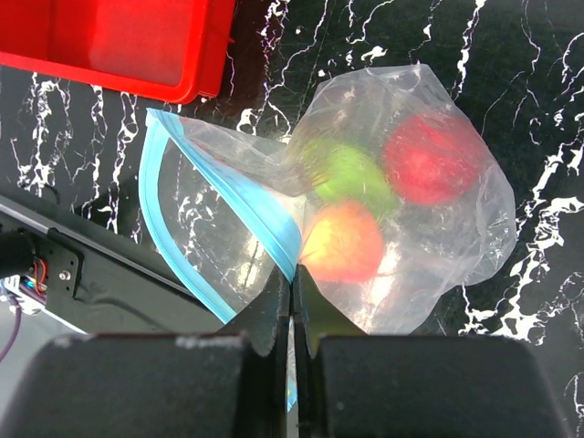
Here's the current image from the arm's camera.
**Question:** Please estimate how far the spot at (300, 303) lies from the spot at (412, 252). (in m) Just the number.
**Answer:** 0.263

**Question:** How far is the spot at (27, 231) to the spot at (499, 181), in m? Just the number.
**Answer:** 0.593

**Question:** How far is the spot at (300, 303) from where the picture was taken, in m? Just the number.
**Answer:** 0.099

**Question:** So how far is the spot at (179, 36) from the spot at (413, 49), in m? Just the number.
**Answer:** 0.251

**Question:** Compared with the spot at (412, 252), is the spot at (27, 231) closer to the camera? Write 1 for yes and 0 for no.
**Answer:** 0

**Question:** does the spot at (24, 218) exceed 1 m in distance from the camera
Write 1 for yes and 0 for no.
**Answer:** 0

